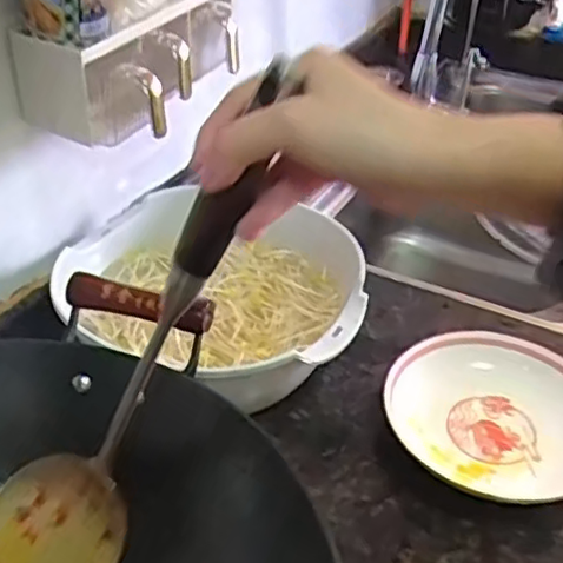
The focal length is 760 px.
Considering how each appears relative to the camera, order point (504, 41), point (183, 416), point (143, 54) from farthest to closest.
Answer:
point (504, 41), point (143, 54), point (183, 416)

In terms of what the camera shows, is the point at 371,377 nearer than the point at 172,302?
No

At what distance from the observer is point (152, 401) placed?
0.522 meters

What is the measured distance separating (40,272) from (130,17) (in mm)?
274

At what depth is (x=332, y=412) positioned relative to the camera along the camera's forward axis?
29.03 inches

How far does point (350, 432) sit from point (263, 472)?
0.855 ft

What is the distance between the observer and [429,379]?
0.745m

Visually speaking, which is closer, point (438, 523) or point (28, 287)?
point (438, 523)

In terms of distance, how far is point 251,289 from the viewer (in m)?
0.804

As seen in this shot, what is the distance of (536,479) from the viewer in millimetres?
671

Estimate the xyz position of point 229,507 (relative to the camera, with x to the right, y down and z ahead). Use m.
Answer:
(-0.033, 0.142, 0.482)

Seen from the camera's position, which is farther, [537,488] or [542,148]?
[537,488]

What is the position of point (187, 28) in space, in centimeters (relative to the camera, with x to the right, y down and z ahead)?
(-9.5, -25.7, 77.2)

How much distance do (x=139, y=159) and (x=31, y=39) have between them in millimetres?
287

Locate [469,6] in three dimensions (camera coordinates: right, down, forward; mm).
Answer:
(369, -540, 1487)

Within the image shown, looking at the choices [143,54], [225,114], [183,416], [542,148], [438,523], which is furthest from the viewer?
[143,54]

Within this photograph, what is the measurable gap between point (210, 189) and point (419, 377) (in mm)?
442

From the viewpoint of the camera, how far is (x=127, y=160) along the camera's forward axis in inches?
37.13

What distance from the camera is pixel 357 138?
32.6cm

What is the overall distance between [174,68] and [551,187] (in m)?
0.509

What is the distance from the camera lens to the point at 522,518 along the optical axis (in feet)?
2.099

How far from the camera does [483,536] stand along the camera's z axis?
0.629m

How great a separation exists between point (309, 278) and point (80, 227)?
10.20 inches
